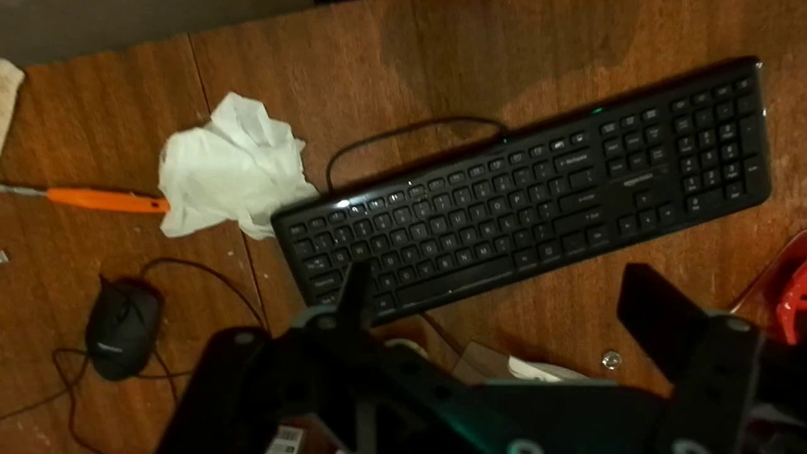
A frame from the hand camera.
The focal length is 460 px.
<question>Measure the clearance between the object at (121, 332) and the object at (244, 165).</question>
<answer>5 centimetres</answer>
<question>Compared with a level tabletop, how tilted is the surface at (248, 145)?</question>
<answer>11 deg</answer>
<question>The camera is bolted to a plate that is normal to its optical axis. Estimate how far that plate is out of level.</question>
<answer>13 deg</answer>
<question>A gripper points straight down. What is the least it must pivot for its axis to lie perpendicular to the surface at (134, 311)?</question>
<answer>14 deg</answer>
